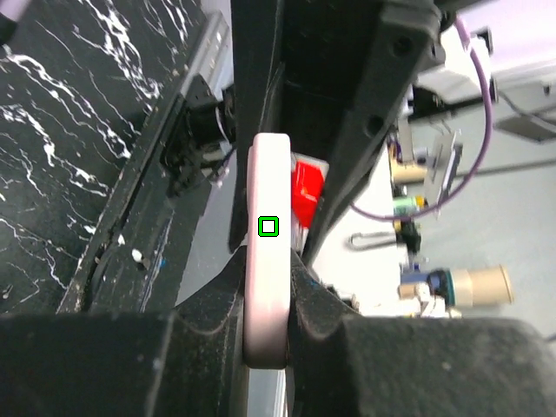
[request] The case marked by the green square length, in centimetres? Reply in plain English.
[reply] I'd put the case marked by the green square at 6.9 cm.
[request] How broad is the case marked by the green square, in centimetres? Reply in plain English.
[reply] Roughly 1.2 cm.
